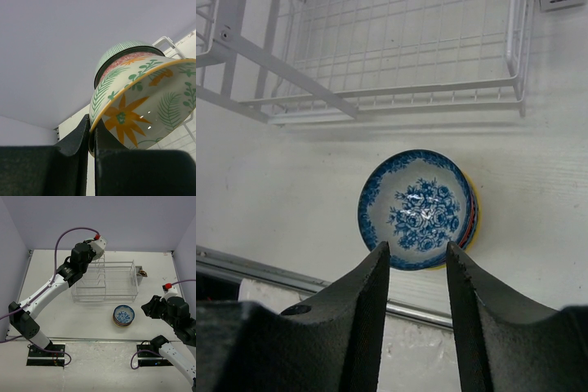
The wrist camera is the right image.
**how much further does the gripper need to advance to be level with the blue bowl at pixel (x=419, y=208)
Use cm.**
Approximately 13.5 cm

